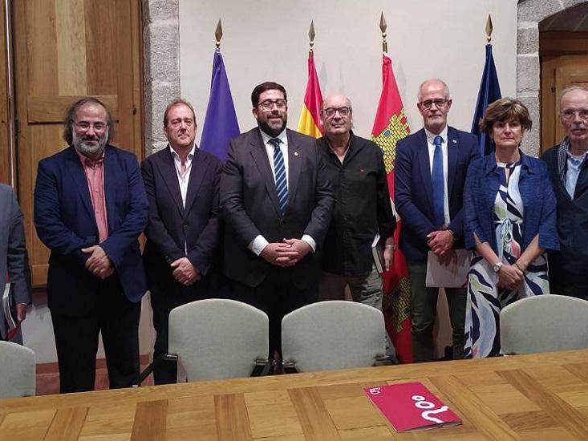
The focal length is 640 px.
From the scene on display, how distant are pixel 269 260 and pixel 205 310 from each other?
0.60m

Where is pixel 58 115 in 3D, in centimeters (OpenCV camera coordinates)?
(-151, -67, 407)

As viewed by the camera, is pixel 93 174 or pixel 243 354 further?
pixel 93 174

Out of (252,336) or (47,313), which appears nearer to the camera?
(252,336)

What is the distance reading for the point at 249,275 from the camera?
3075mm

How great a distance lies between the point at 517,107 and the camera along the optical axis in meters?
2.99

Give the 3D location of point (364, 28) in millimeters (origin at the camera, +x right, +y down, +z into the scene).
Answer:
(474, -1292, 4345)

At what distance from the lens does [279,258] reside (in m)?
2.99

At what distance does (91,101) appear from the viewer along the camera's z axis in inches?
115

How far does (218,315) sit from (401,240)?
54.6 inches

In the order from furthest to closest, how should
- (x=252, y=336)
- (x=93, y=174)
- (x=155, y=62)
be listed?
(x=155, y=62) > (x=93, y=174) > (x=252, y=336)

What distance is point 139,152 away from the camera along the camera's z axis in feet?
14.0

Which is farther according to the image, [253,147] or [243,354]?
[253,147]

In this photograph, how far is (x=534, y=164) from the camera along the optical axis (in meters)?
3.05

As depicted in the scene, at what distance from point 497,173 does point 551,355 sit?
1.13 metres

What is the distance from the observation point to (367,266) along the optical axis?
132 inches

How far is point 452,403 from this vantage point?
1.74 metres

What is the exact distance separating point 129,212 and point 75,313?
1.68 ft

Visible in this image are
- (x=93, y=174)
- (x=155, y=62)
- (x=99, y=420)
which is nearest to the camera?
(x=99, y=420)

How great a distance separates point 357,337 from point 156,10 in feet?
8.70

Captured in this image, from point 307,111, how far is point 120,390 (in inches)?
102

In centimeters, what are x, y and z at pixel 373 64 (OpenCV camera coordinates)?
(53, -105, 435)

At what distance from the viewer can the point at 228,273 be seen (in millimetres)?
3101
